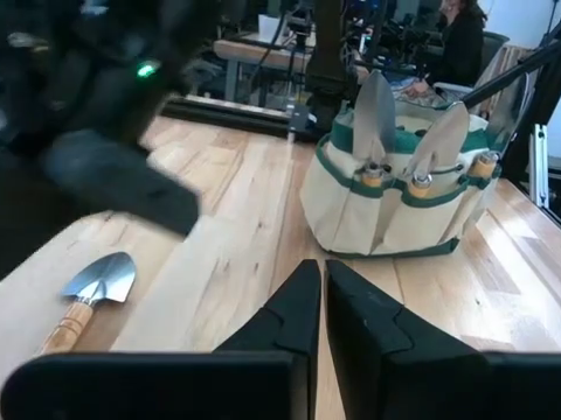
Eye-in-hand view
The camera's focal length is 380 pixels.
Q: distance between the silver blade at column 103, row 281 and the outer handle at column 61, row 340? Around 67 mm.
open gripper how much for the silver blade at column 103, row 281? About 49 mm.
